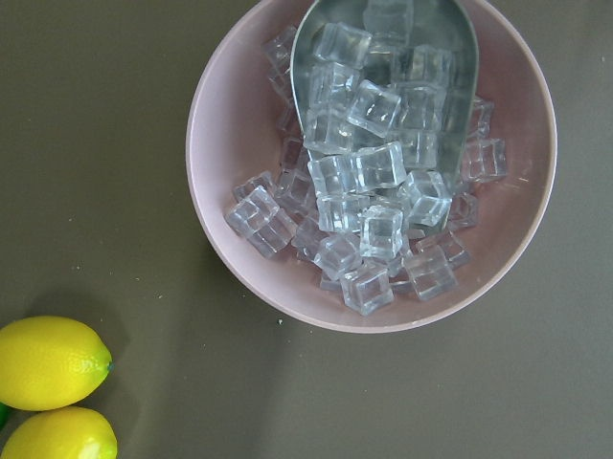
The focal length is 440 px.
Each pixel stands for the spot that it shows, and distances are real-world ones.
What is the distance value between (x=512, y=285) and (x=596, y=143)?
0.116 meters

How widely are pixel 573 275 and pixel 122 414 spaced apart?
0.364 metres

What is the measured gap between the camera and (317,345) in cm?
34.1

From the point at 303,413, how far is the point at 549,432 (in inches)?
7.19

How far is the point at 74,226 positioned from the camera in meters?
0.358

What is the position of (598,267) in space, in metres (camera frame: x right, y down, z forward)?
(0.208, 0.028, 0.317)

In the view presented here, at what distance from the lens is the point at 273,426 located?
34.7cm

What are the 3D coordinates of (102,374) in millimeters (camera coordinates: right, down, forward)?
(-152, 109, 328)

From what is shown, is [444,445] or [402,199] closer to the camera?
[402,199]

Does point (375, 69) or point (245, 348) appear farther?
point (245, 348)

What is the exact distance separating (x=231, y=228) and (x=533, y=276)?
0.720ft

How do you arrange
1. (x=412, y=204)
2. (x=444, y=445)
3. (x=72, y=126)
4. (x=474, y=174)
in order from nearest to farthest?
(x=412, y=204) → (x=474, y=174) → (x=444, y=445) → (x=72, y=126)

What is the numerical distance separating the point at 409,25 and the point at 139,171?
0.228m

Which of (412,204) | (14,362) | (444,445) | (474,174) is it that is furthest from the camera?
(444,445)

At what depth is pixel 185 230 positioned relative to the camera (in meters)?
0.348

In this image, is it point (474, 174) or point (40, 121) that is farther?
point (40, 121)

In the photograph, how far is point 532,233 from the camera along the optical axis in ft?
0.757

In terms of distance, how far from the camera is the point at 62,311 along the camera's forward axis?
362 millimetres

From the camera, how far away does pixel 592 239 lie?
0.317 m

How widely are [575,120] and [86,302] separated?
1.303 ft

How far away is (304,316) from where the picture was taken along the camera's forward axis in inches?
9.62

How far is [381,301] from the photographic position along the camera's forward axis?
0.857 feet

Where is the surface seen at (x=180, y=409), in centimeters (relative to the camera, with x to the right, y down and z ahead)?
(-10.2, 14.6, 35.4)
